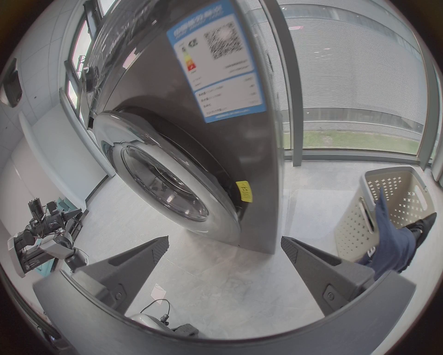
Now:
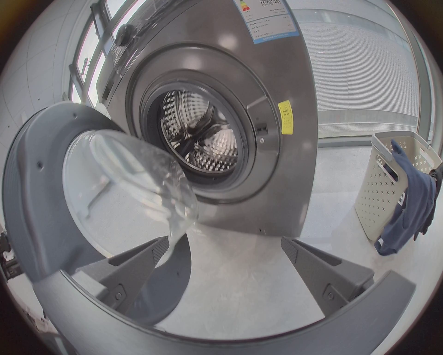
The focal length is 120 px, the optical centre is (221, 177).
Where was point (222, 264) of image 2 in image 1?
[206, 268]
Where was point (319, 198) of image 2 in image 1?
[301, 216]
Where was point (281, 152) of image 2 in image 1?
[244, 209]
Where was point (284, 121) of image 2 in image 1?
[243, 194]
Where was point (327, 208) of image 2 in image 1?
[307, 227]
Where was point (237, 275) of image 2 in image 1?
[217, 279]
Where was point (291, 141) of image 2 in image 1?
[251, 205]
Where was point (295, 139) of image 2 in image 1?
[255, 205]
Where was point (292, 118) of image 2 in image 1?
[251, 193]
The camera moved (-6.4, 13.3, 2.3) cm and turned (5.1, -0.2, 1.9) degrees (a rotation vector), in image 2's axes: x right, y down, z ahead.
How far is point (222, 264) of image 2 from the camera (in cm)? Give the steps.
Same point in image 1: (206, 268)
Lens distortion: too large to triangulate
Estimated depth ~ 45.4 cm
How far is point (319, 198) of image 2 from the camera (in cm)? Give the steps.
Same point in image 1: (301, 216)
Lens distortion: too large to triangulate
Estimated depth ~ 50.2 cm
